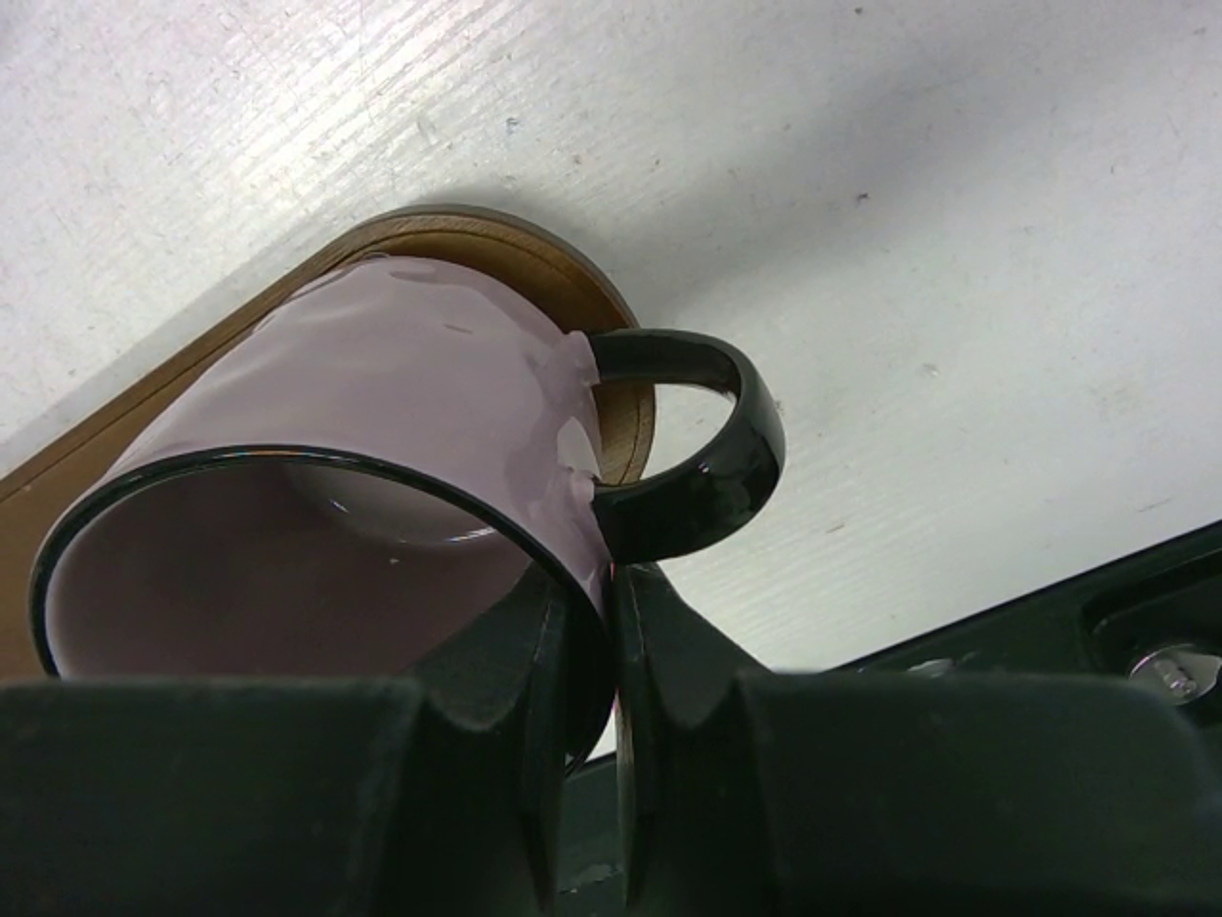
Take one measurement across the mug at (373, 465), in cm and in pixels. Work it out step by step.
Physical span ≈ 9.6 cm
Opposite edges: (112, 467), (780, 462)
Span in pixels = sqrt((780 - 112)^2 + (467 - 462)^2) = 668 px
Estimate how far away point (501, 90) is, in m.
0.179
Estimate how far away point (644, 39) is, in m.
0.173
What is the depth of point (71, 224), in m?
0.199
